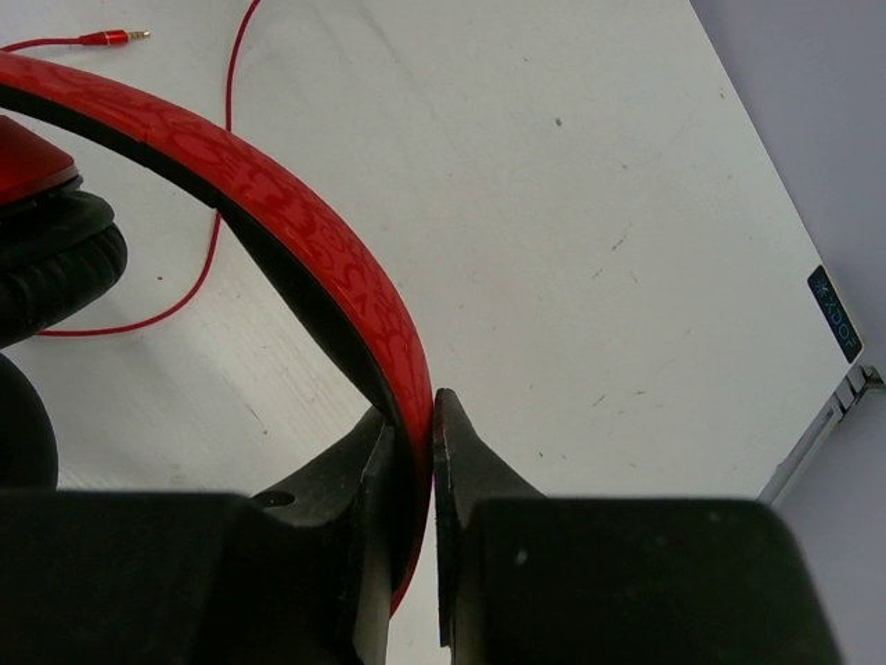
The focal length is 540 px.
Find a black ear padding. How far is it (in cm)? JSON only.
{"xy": [62, 248], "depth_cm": 11.5}
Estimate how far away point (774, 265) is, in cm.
54.2
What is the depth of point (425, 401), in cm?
11.5
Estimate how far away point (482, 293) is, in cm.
40.4
